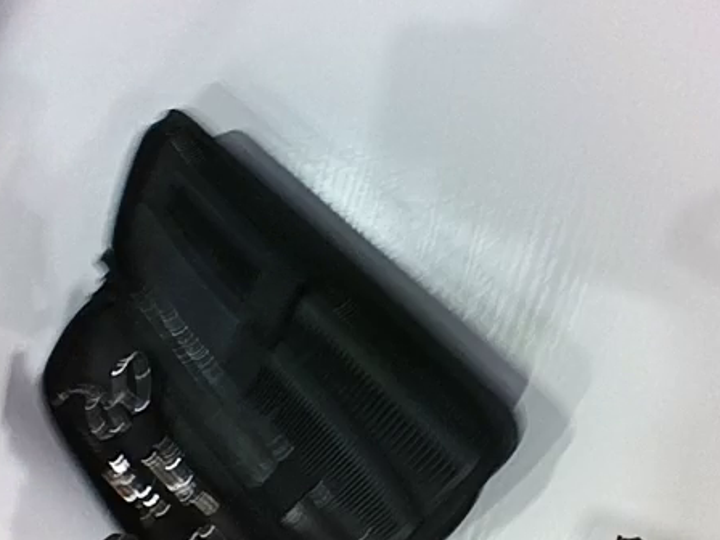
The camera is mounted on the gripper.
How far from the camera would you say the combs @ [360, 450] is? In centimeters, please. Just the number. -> 20.1
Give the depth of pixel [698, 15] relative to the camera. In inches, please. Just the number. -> 7.0
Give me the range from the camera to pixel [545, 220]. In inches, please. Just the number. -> 7.8
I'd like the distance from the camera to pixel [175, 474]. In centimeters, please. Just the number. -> 24.9
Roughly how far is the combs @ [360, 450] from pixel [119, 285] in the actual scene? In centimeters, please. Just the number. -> 15.4
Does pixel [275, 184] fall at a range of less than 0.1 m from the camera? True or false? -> false
